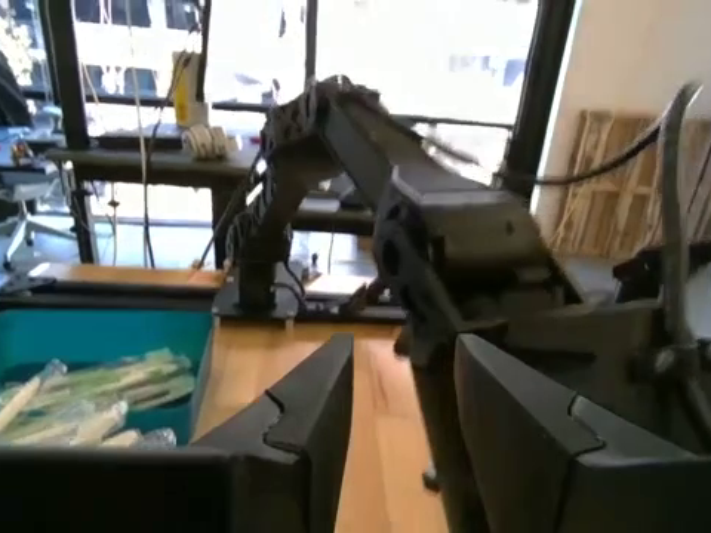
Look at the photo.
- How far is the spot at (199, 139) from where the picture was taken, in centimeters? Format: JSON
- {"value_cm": 104.5}
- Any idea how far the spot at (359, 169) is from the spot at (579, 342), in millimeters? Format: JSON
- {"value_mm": 181}
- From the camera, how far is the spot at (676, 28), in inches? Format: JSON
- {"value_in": 118.9}
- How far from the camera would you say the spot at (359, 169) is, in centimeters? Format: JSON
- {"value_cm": 30.4}
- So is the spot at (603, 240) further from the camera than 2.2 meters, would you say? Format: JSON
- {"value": true}
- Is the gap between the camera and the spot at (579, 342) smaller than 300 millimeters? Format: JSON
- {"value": true}
